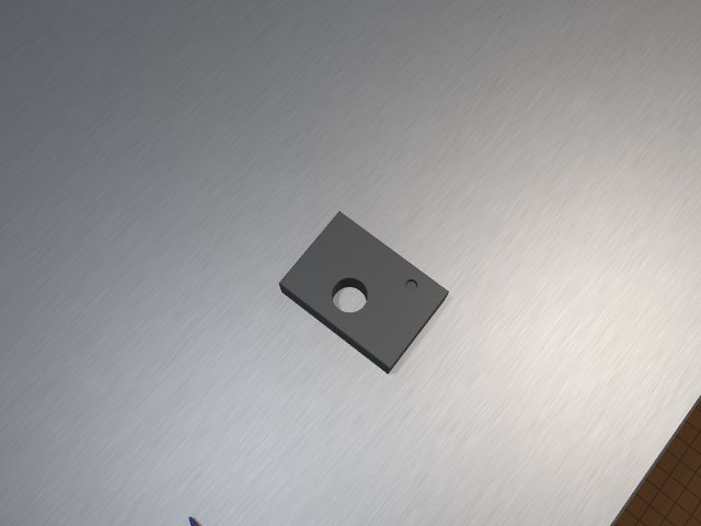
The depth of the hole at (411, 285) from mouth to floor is 0.4 centimeters.
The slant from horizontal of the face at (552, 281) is 0°.
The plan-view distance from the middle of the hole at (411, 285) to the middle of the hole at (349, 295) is 3.2 centimeters.
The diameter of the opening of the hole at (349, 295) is 1.8 centimeters.
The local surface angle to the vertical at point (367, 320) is 90°.
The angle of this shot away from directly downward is 17°.
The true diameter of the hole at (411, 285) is 0.6 centimeters.
